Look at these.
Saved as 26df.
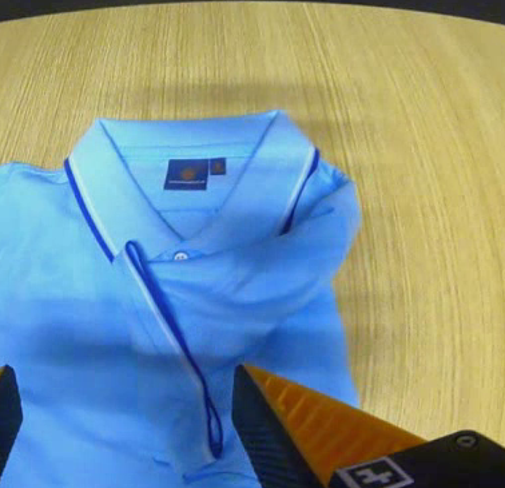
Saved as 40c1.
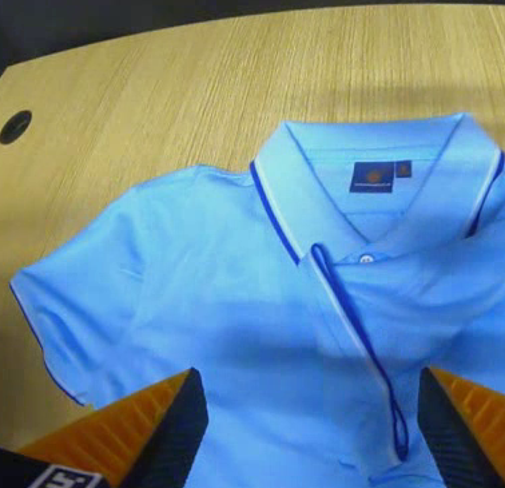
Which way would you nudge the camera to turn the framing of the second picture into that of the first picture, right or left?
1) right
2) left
1
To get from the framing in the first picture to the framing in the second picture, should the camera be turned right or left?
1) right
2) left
2
